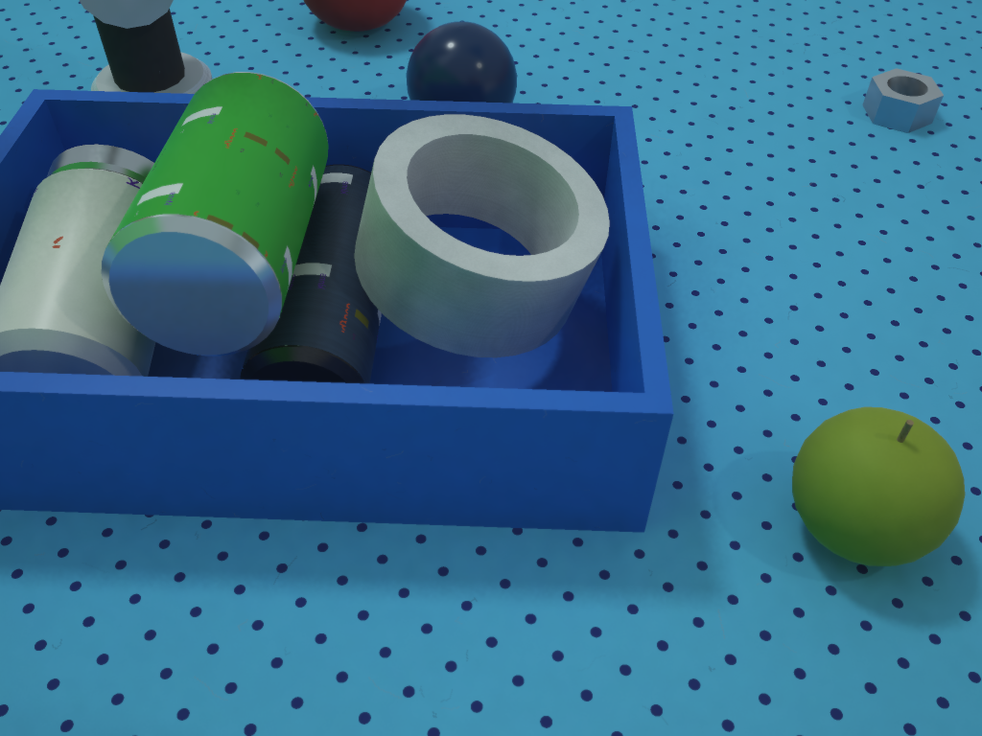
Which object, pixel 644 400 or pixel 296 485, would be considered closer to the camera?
pixel 644 400

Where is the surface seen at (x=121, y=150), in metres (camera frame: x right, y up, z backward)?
(-0.168, 0.098, -0.412)

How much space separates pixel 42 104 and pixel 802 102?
45.4 centimetres

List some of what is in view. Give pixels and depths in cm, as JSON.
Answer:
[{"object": "ball", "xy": [461, 66], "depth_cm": 51.4}]

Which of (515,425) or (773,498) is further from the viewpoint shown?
(773,498)

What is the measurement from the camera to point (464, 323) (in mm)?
373

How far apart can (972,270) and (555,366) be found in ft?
0.783

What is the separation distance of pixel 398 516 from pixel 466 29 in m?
0.299

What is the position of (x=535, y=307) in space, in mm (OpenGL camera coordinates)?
(18, 25, -372)

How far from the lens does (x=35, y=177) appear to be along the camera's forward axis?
44.4 cm

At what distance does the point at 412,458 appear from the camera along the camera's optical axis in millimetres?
339

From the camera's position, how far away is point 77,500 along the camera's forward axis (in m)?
0.367

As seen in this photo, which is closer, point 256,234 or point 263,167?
point 256,234

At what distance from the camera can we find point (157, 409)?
323 millimetres

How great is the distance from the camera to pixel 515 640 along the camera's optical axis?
338 millimetres

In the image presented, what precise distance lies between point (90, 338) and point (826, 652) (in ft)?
1.002

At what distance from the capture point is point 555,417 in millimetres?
319

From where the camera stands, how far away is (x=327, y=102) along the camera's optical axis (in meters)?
0.451
